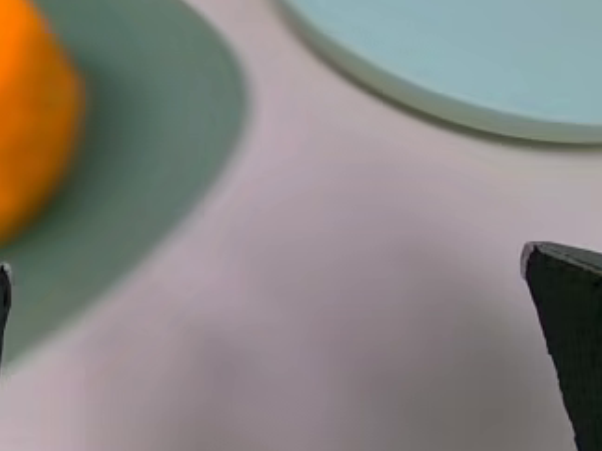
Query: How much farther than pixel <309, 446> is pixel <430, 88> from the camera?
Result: It's 5.9 centimeters deeper.
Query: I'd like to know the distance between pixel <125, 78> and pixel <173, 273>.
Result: Roughly 7.6 centimeters.
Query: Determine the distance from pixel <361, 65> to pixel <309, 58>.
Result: Close to 2.2 centimeters.
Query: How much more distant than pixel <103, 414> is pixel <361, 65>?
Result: Looks like 6.9 centimeters.
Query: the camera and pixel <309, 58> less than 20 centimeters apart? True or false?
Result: False.
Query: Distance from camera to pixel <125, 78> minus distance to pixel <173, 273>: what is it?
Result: The gap is 4.1 centimeters.
